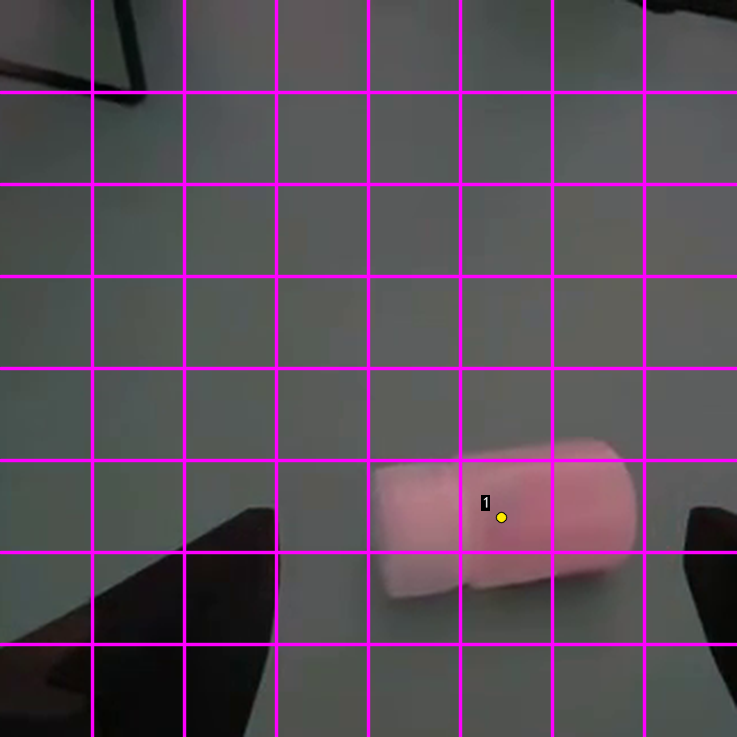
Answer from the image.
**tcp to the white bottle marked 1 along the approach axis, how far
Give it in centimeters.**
Approximately 6.0cm.

